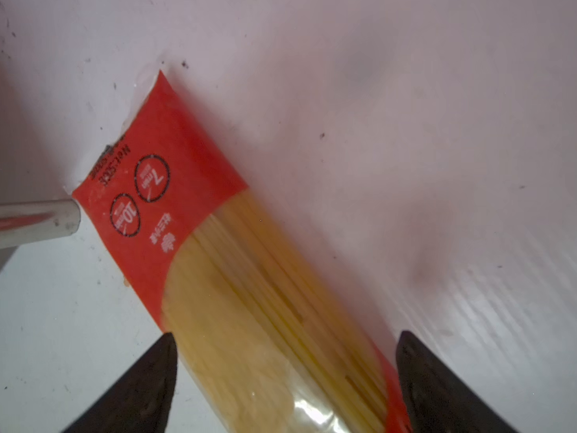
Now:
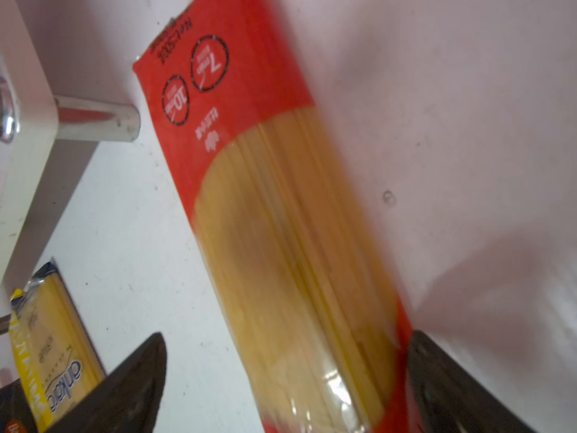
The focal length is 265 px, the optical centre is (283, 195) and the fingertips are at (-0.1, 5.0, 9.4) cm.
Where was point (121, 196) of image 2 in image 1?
[56, 290]
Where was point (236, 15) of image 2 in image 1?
[168, 135]
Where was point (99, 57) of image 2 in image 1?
[30, 148]
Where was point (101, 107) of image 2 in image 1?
[36, 209]
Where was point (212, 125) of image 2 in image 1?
[166, 228]
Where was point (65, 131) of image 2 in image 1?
out of view
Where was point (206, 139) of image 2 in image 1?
[162, 242]
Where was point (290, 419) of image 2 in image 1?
out of view
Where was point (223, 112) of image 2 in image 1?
[175, 215]
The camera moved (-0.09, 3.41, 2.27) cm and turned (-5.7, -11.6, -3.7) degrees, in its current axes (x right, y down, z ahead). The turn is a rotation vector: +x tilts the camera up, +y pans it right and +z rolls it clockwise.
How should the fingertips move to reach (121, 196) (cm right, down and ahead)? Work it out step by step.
Match in image 1: (56, 290)
Lens distortion: small, but non-square pixels can throw off triangulation
Depth ≈ 20.9 cm
Right of the camera = (x − centre x) × depth ÷ focal length = (121 − 283) × 20.9 ÷ 265 = -12.8 cm
Down from the camera = (y − centre y) × depth ÷ focal length = (196 − 195) × 20.9 ÷ 265 = 0.1 cm
From the fingertips = (right, down, depth) − fingertips = (-12.8, 0.1, 20.9) − (-0.1, 5.0, 9.4) = (-12.7, -4.9, 11.5) cm
Between the fingers? no
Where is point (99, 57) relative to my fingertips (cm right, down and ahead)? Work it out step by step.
Match in image 1: (30, 148)
Lens distortion: small, but non-square pixels can throw off triangulation
Depth ≈ 20.2 cm
Right of the camera ≈ -14.0 cm
Down from the camera ≈ -9.8 cm
From the fingertips = (right, down, depth) − fingertips = (-14.0, -9.8, 20.2) − (-0.1, 5.0, 9.4) = (-13.9, -14.8, 10.8) cm
Between the fingers? no
